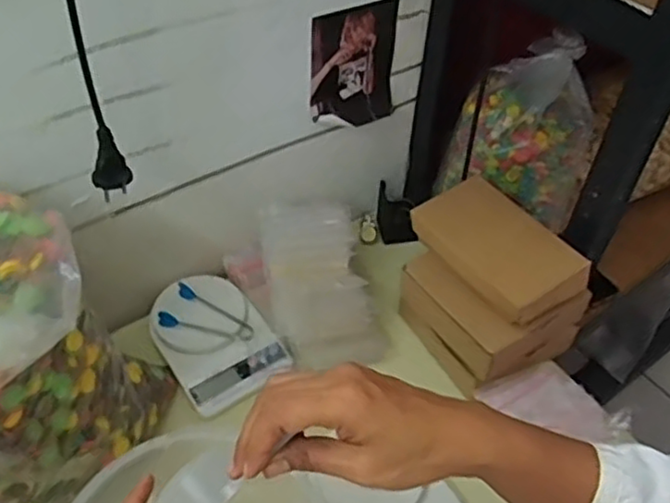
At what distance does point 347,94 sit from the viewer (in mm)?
817

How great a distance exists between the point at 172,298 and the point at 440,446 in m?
0.54

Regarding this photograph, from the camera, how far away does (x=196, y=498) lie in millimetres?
401

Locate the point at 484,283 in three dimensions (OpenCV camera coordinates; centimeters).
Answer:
(16.5, 3.5, 73.6)

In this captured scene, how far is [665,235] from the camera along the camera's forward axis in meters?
1.07

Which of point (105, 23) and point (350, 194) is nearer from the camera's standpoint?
point (105, 23)

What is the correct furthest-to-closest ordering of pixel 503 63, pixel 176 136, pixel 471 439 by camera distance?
pixel 503 63 → pixel 176 136 → pixel 471 439

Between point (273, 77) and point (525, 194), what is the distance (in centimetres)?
35.8

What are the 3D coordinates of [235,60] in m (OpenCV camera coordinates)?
(-0.105, -0.201, 0.704)

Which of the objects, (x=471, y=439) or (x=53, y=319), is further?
(x=53, y=319)

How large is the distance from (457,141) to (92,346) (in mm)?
532

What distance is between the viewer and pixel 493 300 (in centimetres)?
73.4

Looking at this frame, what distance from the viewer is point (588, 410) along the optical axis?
0.76 meters

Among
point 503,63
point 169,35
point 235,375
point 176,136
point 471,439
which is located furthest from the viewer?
point 503,63

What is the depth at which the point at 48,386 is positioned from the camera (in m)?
0.54

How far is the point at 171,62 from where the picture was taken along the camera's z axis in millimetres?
665

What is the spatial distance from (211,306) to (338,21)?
373 millimetres

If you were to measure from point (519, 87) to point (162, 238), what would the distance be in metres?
0.51

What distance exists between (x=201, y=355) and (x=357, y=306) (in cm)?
19.7

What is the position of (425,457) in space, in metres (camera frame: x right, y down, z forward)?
(0.050, 0.113, 0.366)

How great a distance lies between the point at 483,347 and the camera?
2.381 feet

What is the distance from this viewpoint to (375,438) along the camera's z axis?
1.181 feet

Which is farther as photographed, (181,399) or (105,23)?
(181,399)
